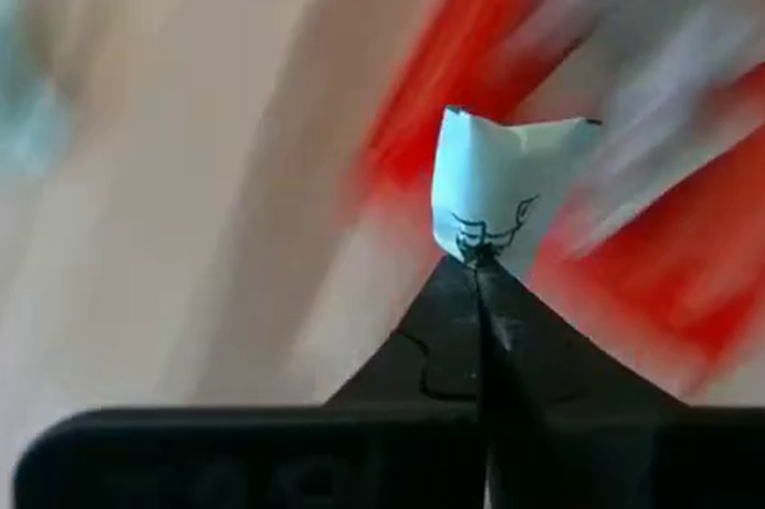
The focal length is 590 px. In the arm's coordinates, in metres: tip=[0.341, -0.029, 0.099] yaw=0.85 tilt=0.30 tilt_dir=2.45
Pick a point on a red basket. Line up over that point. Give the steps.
Red basket: pixel (673, 289)
Going straight down, the gripper lands at: (455, 231)
Offset right in the image: about 0.078 m
Offset up in the image: about -0.021 m
Image right, in the arm's axes = (cos(yaw), sin(yaw)) = (cos(0.85), sin(0.85)) = (0.660, 0.751)
Image up, in the arm's axes = (-sin(yaw), cos(yaw)) = (-0.751, 0.660)
Move = offset right * image right + offset up * image up = 0.078 * (0.660, 0.751) + (-0.021) * (-0.751, 0.660) = (0.067, 0.045) m
Target = tip + move = (0.341, -0.029) + (0.067, 0.045) = (0.408, 0.016) m
Length of the move = sqrt(0.067^2 + 0.045^2) = 0.081 m
Lined up to begin with (within 0.02 m)? 0.081 >= 0.02, so no
